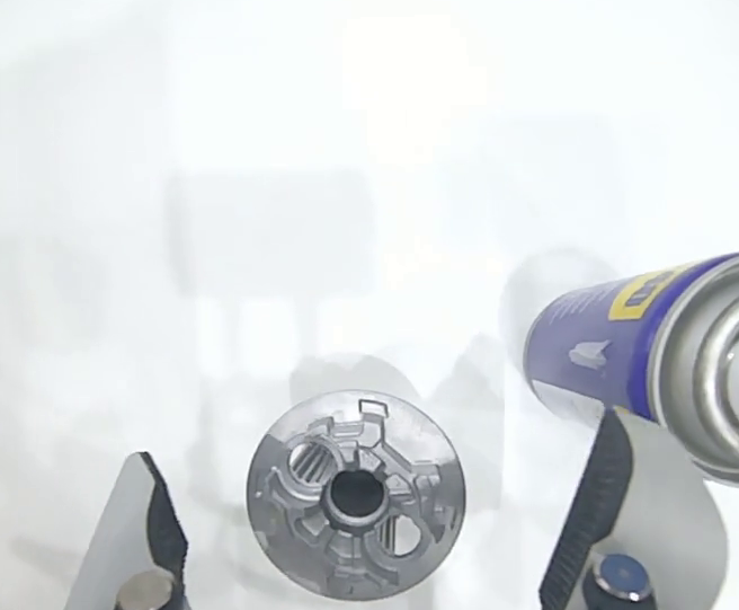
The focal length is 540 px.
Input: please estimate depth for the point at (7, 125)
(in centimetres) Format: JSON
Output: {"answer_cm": 19.9}
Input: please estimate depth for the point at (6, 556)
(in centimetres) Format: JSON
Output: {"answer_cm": 20.0}
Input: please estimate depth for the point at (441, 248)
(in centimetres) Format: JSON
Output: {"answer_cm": 19.1}
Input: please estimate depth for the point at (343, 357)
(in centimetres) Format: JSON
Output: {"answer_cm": 19.3}
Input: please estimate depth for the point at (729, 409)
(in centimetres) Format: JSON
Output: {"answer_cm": 8.8}
